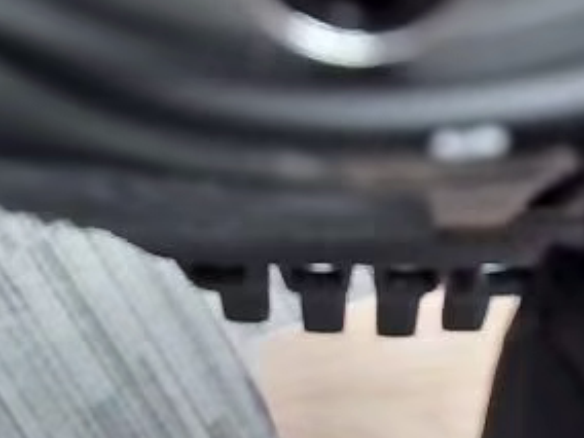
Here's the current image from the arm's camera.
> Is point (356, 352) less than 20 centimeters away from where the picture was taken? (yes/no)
No
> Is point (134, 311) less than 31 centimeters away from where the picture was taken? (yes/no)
No
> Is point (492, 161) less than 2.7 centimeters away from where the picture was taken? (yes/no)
No
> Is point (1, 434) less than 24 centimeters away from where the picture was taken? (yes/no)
No
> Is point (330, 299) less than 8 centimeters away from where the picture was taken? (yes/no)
No
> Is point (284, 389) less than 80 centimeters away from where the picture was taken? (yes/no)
Yes
